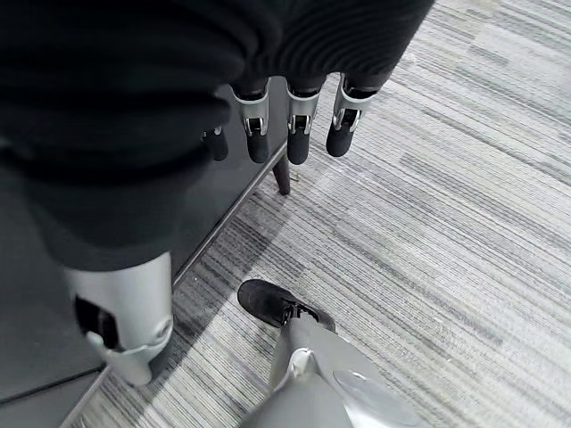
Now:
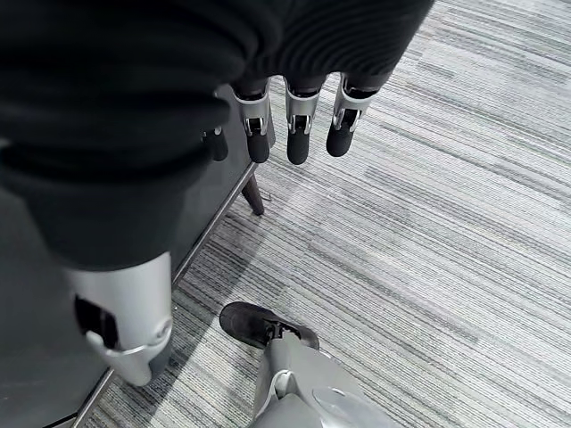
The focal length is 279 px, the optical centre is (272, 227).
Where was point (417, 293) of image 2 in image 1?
[442, 289]
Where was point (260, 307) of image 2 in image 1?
[278, 286]
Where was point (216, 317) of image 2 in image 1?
[234, 292]
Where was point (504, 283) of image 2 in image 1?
[537, 288]
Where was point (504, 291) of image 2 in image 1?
[536, 295]
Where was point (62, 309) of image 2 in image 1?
hidden
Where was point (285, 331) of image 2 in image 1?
[303, 312]
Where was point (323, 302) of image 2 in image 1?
[343, 288]
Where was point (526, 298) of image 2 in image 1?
[559, 305]
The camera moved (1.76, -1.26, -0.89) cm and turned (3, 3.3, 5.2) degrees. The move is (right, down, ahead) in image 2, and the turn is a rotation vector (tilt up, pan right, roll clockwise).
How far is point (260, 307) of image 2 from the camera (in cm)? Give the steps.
Same point in image 1: (278, 286)
Lens distortion: small
Corrected for the turn = (278, 286) rotated by (-3, -3.3, -5.2) degrees = (268, 301)
Parallax in x = 268 − 260 = 8 px, too small to triangulate
Estimated depth ≈ 55.5 cm
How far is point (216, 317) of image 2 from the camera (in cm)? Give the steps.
Same point in image 1: (234, 292)
Lens distortion: small
Corrected for the turn = (234, 292) rotated by (-3, -3.3, -5.2) degrees = (224, 312)
Parallax in x = 224 − 216 = 8 px, too small to triangulate
Estimated depth ≈ 55.7 cm
